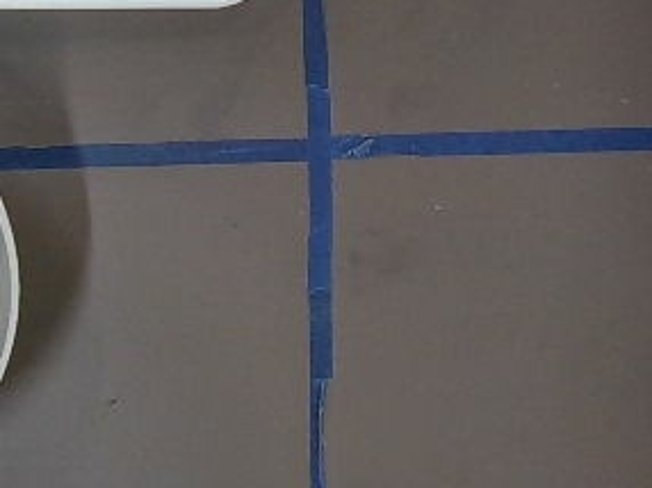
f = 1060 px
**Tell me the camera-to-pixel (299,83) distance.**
451 mm

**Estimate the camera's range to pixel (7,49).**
440 mm

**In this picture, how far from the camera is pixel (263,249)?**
461 mm

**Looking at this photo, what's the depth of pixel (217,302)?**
464 mm

